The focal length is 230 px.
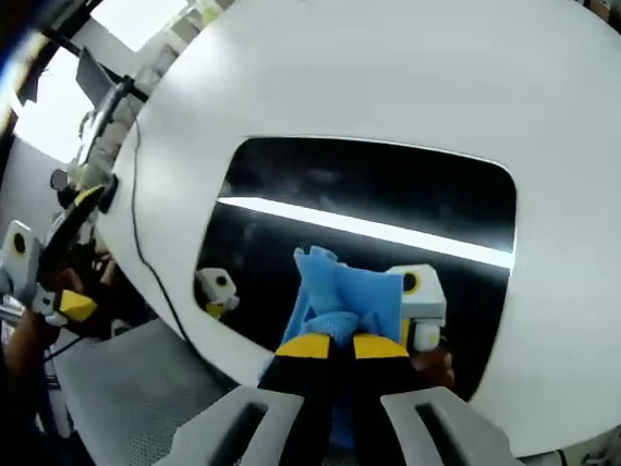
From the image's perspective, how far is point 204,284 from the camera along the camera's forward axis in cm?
18.0

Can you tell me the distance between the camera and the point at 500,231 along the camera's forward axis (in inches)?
4.02

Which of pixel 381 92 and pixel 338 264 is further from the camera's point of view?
pixel 381 92

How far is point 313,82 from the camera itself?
0.188m

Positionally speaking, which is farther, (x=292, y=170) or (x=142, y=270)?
(x=142, y=270)

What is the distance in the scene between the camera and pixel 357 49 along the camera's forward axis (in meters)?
0.180

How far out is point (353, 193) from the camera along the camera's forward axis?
0.144 metres

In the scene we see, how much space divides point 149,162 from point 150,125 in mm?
146

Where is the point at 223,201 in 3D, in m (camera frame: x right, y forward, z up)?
(-0.076, 0.190, 0.027)

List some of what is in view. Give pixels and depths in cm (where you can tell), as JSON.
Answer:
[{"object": "mirror", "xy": [351, 197]}, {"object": "blue cleaning cloth", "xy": [340, 295], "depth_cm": 11.5}]

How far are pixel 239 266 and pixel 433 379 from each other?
6.02 inches

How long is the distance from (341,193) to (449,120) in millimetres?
100

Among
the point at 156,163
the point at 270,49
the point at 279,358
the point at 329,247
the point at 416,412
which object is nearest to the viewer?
the point at 416,412

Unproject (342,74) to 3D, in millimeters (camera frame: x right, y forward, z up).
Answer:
(27, 177, 149)

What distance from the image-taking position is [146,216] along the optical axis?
0.261 m

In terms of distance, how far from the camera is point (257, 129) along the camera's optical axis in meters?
0.199

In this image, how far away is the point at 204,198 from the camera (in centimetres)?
20.7

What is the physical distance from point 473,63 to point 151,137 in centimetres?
49.6
